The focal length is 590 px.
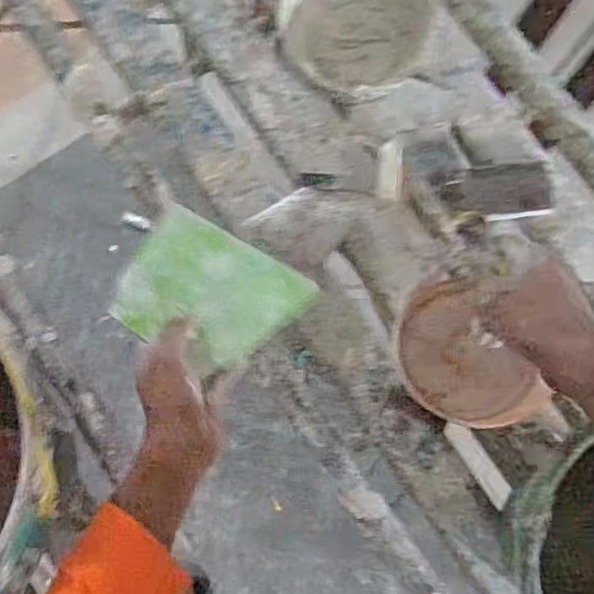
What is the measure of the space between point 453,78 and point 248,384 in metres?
0.439

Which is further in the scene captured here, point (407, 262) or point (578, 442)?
point (407, 262)

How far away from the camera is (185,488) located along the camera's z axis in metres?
0.429

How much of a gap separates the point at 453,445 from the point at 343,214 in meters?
0.282

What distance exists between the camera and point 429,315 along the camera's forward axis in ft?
2.218

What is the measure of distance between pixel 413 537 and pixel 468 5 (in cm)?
63.0

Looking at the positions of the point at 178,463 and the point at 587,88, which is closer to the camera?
the point at 178,463

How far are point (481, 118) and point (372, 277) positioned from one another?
22.7 centimetres

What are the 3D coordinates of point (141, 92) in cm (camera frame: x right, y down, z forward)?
(-18.8, -23.7, 73.0)

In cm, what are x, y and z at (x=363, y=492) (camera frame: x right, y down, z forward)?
(7.2, 21.4, 62.7)

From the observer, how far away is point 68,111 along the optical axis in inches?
29.00

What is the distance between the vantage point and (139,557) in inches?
15.10

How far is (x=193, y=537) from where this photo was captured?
0.586 metres

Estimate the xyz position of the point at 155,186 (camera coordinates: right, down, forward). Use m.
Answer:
(-0.166, -0.124, 0.697)

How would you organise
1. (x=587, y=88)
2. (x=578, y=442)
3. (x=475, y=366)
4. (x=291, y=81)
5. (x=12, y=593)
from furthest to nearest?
(x=587, y=88)
(x=291, y=81)
(x=475, y=366)
(x=578, y=442)
(x=12, y=593)

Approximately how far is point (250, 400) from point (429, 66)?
442 mm

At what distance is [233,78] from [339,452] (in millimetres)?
450

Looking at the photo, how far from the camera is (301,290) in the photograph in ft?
1.771

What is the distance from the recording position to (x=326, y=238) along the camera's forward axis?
67.9cm

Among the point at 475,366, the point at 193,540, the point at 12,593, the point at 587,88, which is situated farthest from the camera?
the point at 587,88

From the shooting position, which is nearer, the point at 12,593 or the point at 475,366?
the point at 12,593

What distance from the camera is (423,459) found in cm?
64.5

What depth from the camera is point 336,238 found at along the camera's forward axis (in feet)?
2.259
